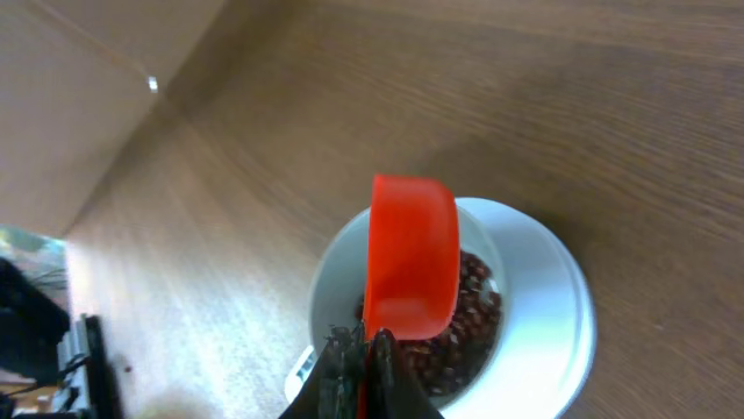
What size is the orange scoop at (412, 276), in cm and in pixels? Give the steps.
Actual size ~ 5.0 cm
Opposite edges: (408, 339), (419, 178)
Size in pixels = sqrt((419 - 408)**2 + (339 - 178)**2) = 161 px
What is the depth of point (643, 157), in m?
0.24
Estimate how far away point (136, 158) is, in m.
0.75
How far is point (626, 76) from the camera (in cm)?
26.6
